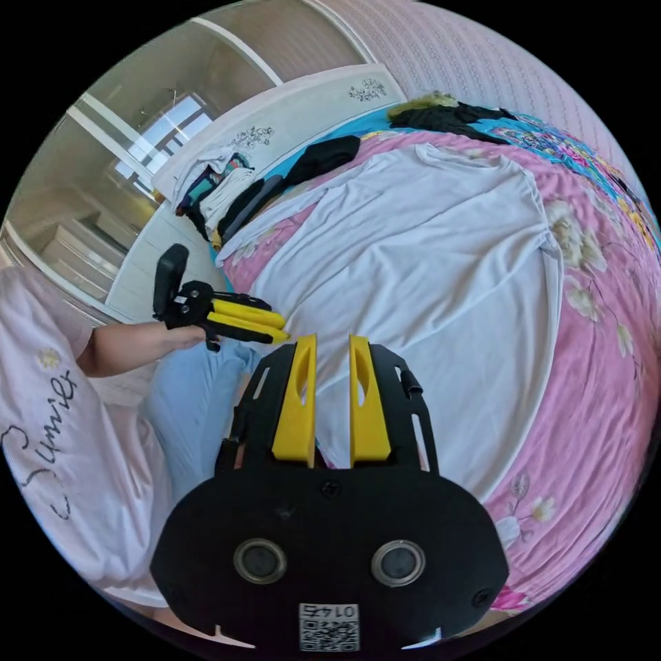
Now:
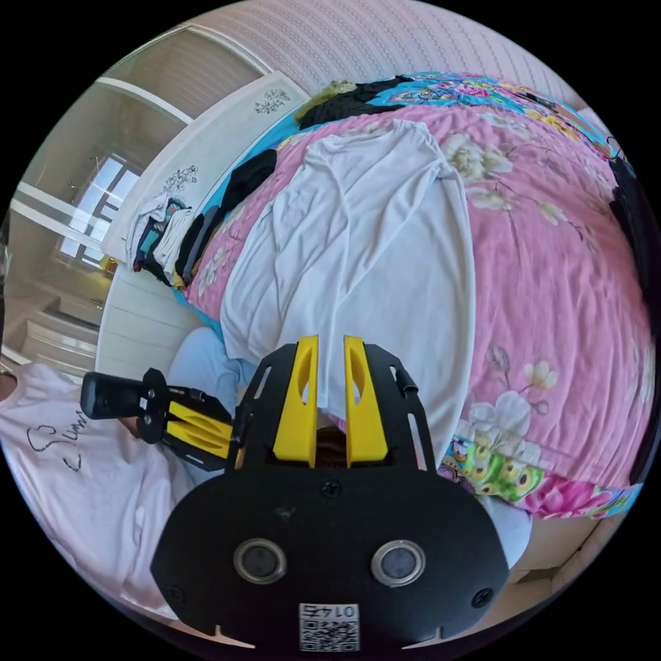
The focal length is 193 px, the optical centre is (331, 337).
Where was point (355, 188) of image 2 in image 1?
[445, 216]
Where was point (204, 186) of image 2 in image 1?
[274, 152]
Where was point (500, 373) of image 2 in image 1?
[514, 499]
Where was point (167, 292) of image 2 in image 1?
[204, 246]
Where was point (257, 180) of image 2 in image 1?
[332, 164]
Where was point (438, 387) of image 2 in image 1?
hidden
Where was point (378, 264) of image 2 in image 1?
[450, 328]
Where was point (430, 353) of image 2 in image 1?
[465, 459]
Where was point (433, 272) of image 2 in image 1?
[506, 366]
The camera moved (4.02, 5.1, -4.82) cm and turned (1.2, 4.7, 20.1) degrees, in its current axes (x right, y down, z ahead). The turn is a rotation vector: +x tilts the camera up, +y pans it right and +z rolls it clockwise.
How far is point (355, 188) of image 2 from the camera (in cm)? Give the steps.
Same point in image 1: (445, 216)
Lens distortion: too large to triangulate
Estimated depth ≈ 31.5 cm
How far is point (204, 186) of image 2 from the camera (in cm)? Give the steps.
Same point in image 1: (274, 152)
Lens distortion: too large to triangulate
Estimated depth ≈ 82.7 cm
